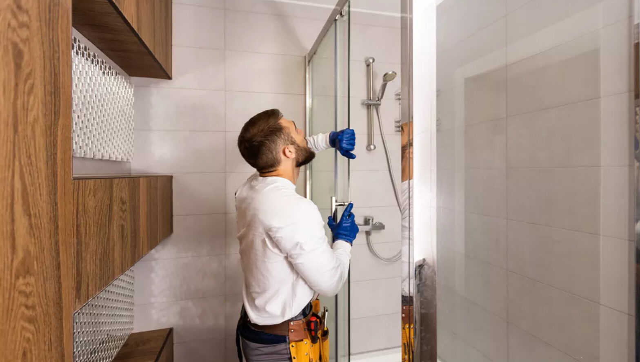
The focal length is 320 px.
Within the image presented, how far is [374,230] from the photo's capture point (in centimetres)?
155

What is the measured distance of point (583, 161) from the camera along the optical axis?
52 cm

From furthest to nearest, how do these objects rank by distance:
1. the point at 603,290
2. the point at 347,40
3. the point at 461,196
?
the point at 347,40 > the point at 461,196 > the point at 603,290

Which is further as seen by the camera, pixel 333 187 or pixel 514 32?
pixel 333 187

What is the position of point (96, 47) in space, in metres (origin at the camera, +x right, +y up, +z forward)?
(-0.91, 0.54, 1.30)

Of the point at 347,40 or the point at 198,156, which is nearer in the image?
the point at 347,40

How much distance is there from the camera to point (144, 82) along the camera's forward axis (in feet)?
5.46

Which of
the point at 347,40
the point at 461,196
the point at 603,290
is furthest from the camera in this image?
the point at 347,40

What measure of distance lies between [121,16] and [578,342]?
1.41 m

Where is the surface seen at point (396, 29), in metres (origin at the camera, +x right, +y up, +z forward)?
(0.23, 0.45, 0.96)

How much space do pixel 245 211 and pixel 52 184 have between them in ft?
1.99

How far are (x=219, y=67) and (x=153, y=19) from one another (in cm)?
44

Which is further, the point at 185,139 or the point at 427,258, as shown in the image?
the point at 185,139

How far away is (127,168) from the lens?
1.63m

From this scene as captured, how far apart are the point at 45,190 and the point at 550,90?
0.92m

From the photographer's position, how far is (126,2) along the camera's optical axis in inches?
40.9

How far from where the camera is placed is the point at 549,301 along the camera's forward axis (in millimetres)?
558

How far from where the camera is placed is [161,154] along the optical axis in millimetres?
1688

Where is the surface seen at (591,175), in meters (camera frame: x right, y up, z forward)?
(0.44, 0.01, 0.52)

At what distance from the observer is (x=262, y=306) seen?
1.14 m

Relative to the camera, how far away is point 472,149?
650 millimetres

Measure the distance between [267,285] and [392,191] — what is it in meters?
0.56

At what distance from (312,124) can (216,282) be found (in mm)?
1018
